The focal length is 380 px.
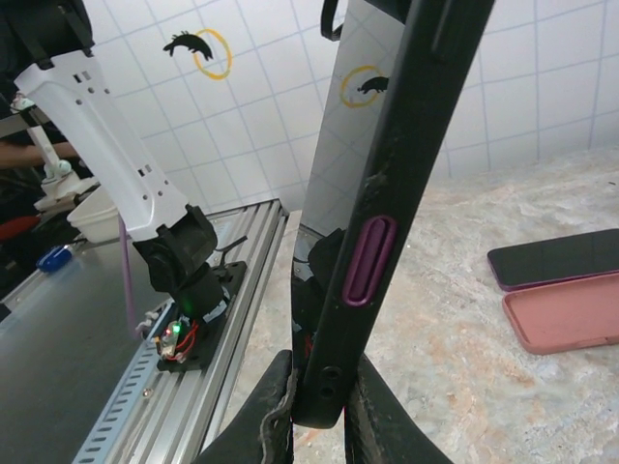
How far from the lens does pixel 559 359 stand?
1.061 ft

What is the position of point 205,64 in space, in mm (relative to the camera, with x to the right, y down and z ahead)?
(-186, -291, 651)

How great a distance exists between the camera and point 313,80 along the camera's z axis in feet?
2.127

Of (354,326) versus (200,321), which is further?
(200,321)

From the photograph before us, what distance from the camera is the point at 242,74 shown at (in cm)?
65.4

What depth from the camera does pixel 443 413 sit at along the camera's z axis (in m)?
0.314

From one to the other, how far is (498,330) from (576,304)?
3.03 inches

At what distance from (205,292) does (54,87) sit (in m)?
0.271

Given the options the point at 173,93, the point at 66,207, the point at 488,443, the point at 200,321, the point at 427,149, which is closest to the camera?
the point at 427,149

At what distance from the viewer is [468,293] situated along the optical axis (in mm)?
417

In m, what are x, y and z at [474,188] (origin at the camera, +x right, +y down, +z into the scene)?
(0.255, -0.069, 0.597)

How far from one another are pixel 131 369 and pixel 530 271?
0.488 m

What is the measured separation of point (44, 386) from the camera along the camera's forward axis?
1.640 feet

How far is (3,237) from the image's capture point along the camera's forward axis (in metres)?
2.605

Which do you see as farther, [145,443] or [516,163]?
[516,163]

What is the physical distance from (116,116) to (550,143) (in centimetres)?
68.3

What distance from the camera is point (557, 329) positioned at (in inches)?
13.51
